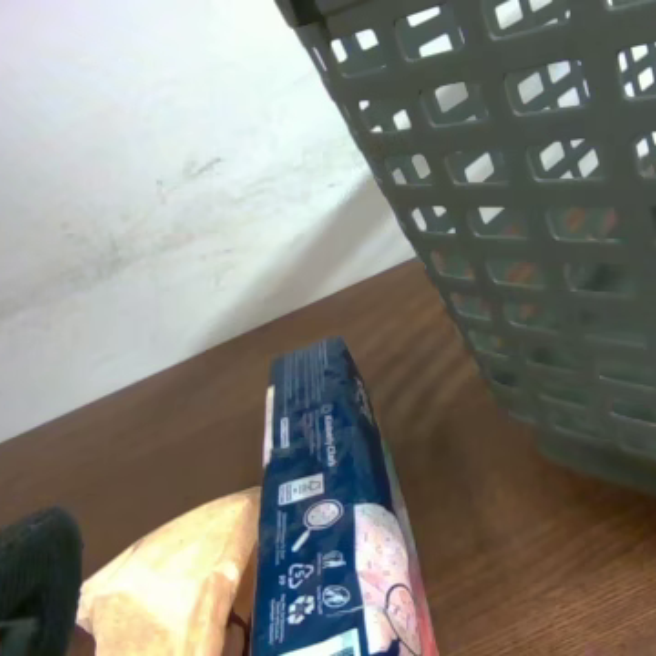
How far sideways must you move the gripper to be aligned with the tan pouch at column 174, row 574?
A: 5.0 inches to the left B: 5.0 inches to the right
A
What distance lies between the blue packet at column 338, row 511 and the tips of the gripper?
A: 3.6 inches B: 6.9 inches
B
The tan pouch at column 174, row 574: still ahead of the fingertips after they advance 4 inches in the direction they face?
A: No B: Yes
B
